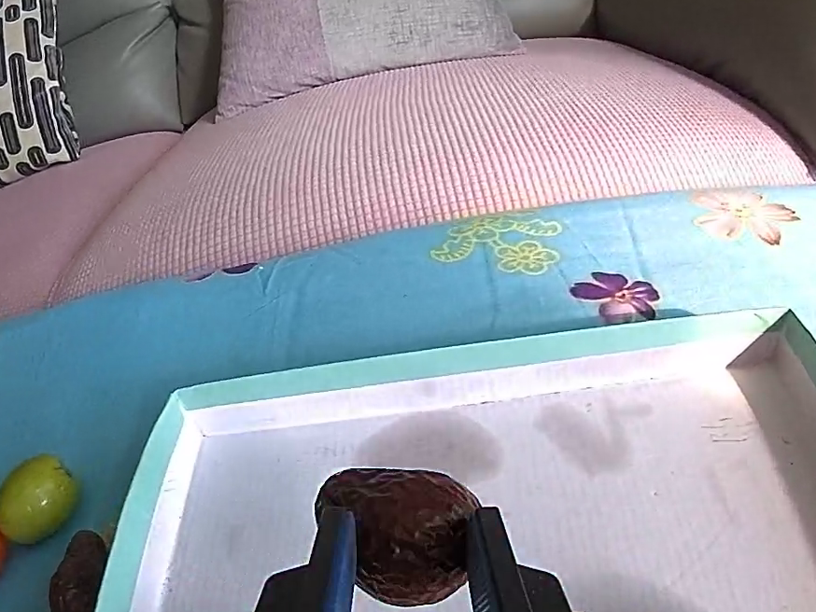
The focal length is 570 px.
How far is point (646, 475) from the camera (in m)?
0.210
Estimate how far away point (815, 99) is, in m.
0.385
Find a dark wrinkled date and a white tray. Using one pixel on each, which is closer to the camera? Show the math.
Dark wrinkled date: at (409, 512), depth ≈ 12.6 cm
White tray: at (679, 470), depth ≈ 20.8 cm
Comparison: 12.6 < 20.8
Closer to the camera: dark wrinkled date
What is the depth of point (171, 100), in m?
0.848
